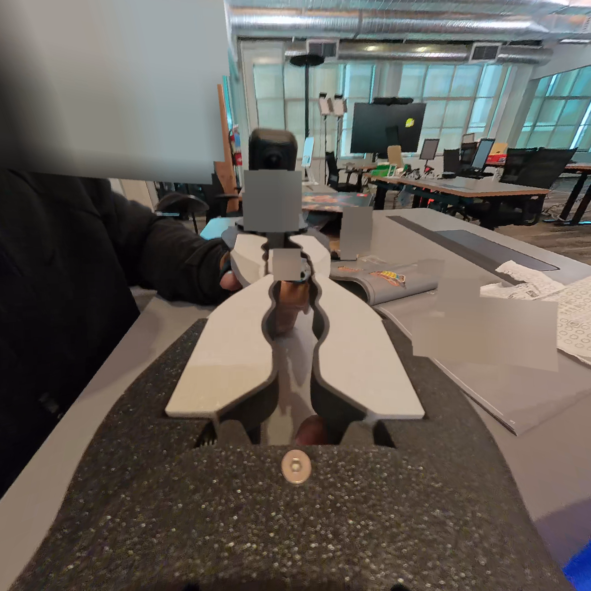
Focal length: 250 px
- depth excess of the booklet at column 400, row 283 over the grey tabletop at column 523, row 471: 6.9 inches
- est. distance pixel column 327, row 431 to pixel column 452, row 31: 247.3 inches
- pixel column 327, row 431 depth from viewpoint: 7.5 inches
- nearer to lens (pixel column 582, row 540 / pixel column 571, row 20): pixel column 582, row 540
